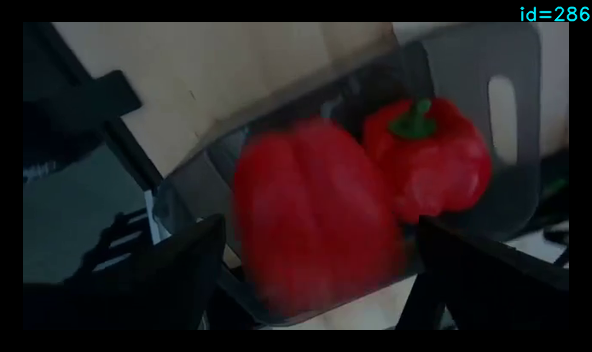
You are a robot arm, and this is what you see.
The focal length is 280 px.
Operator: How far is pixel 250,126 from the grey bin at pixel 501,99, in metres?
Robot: 0.195 m or so.
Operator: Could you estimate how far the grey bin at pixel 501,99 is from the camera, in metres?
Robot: I'd say 0.215 m.
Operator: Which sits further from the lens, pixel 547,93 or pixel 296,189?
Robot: It would be pixel 547,93.
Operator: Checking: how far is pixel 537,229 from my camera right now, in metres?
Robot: Maybe 0.268 m.
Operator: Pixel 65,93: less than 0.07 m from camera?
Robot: no
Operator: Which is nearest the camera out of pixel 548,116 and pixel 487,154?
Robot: Pixel 487,154 is closer to the camera.
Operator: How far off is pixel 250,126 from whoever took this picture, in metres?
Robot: Depth: 0.201 m.
